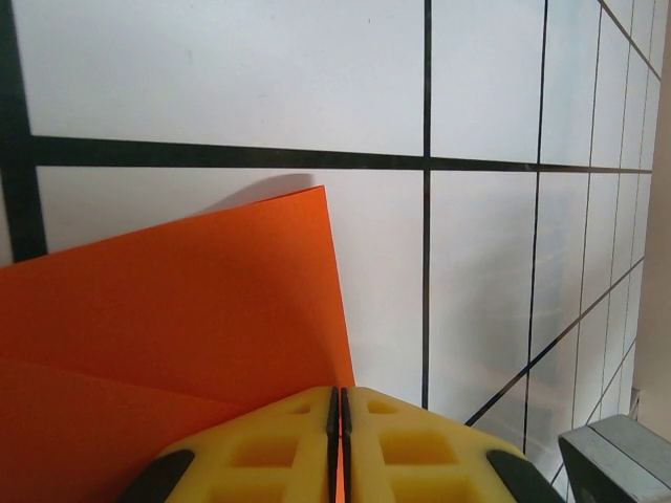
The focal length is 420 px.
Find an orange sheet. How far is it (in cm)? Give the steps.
Position in the image: (187, 324)
Edge pixels: (135, 233), (183, 435)
Span in the image = sqrt((183 - 135)**2 + (435 - 233)**2) = 208 px
True span ~ 3.4 cm
Distance from the camera = focal length * true span / span in the image = 420 * 3.4 / 208 = 6.9 cm
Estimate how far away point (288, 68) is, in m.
0.083
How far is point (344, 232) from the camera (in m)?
0.100
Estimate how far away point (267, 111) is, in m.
0.080
